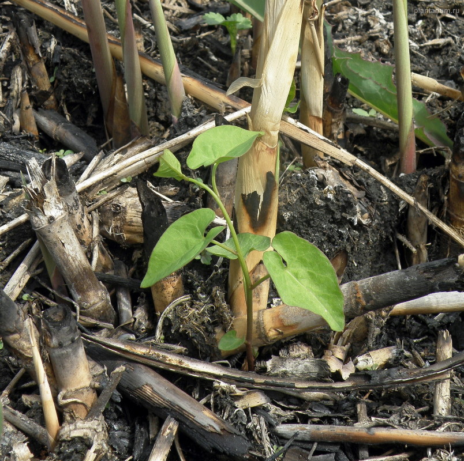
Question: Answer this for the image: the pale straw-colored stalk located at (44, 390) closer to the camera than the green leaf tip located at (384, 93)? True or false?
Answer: true

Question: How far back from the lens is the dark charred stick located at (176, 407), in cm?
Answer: It's 26.7cm away.

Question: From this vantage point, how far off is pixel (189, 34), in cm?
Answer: Roughly 43.2cm.

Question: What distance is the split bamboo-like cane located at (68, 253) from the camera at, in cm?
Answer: Roughly 27.9cm.

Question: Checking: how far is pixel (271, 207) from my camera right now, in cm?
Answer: That's 27.5cm.

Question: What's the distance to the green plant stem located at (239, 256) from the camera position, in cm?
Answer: Its depth is about 24.7cm.

